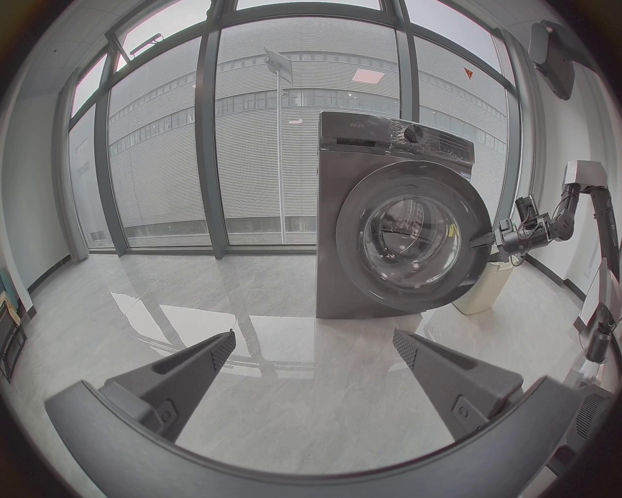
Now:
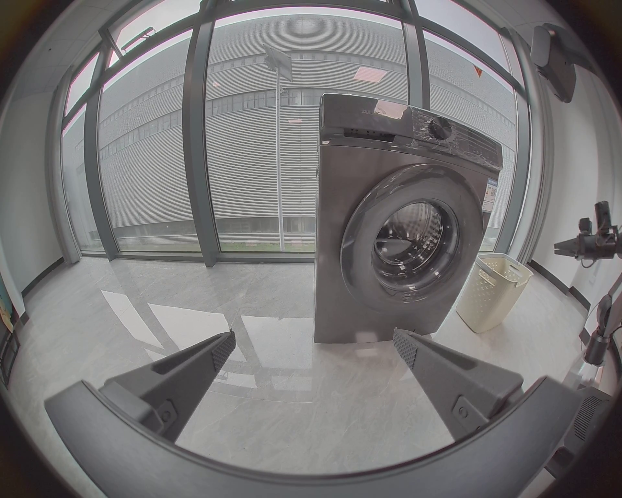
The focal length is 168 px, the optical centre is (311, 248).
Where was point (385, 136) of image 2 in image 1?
[369, 143]
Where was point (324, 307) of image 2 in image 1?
[324, 282]
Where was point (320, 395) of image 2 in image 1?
[322, 361]
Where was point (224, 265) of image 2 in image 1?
[232, 257]
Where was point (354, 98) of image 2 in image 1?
[344, 114]
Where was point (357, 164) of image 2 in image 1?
[347, 165]
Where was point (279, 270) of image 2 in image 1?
[283, 260]
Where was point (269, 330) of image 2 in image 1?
[276, 310]
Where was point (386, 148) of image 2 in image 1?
[370, 151]
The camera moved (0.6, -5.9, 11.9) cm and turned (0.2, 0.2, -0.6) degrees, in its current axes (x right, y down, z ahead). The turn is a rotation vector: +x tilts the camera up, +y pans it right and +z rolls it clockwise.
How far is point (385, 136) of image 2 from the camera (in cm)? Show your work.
In image 1: (369, 143)
Lens distortion: too large to triangulate
Depth ≈ 31.5 cm
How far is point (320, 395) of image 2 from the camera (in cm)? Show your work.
In image 1: (322, 361)
Lens distortion: too large to triangulate
Depth ≈ 46.3 cm
